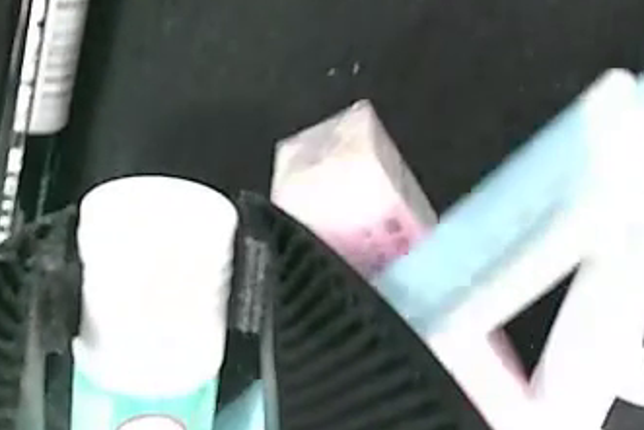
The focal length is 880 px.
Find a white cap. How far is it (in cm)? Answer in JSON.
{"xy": [164, 323], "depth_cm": 11.6}
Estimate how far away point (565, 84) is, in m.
0.129
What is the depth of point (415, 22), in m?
0.126
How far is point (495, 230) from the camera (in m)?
0.125
